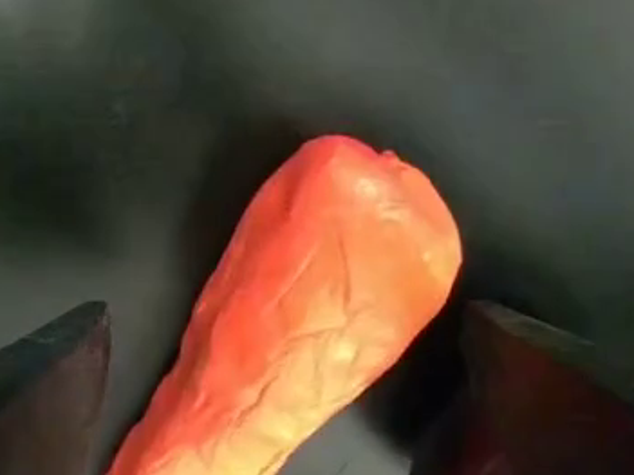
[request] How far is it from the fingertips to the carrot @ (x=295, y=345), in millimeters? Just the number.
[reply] 5
